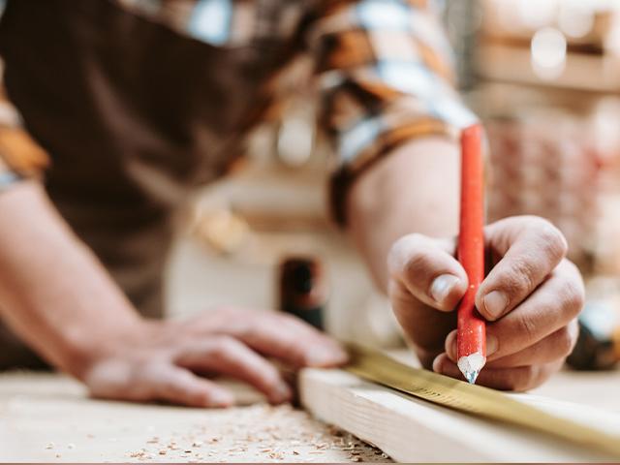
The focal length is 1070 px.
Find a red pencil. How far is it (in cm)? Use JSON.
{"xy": [472, 256], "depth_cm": 66.6}
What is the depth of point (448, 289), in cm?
63.8
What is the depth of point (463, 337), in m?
0.636
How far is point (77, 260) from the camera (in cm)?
90.4
